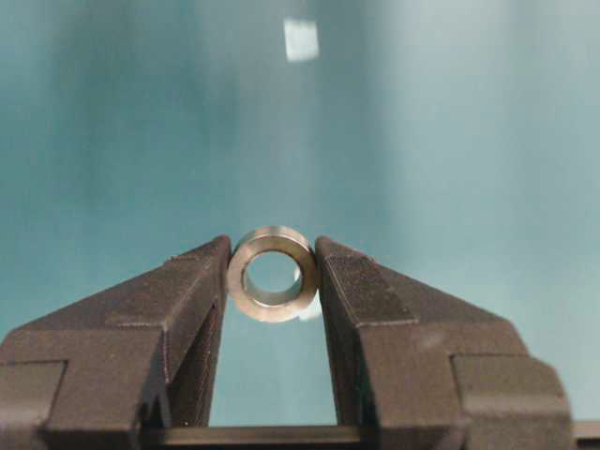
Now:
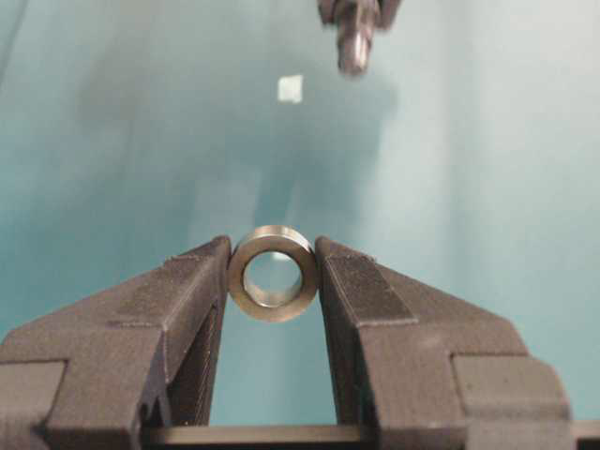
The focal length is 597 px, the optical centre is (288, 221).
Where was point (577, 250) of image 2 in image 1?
out of view
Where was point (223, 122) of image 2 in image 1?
out of view
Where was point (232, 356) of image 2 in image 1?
[266, 187]
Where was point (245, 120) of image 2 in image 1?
out of view
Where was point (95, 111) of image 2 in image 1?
out of view
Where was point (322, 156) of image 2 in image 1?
out of view
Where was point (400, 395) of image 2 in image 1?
on the gripper
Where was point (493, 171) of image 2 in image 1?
out of view
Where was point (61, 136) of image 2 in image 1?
out of view
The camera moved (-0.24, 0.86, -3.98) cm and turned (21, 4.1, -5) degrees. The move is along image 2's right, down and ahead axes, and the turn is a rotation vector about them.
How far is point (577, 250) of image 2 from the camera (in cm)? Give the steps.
Match in image 1: out of view, so can't triangulate
Estimated depth ~ 27.0 cm
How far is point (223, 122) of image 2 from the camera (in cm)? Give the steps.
Match in image 1: out of view, so can't triangulate
Estimated depth ~ 27.9 cm
